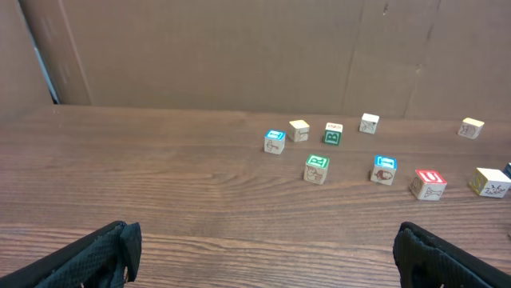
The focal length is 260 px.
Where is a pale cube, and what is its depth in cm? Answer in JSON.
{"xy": [428, 184], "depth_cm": 34.8}
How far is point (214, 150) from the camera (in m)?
0.464
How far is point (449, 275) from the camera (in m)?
0.066
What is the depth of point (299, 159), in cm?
44.2
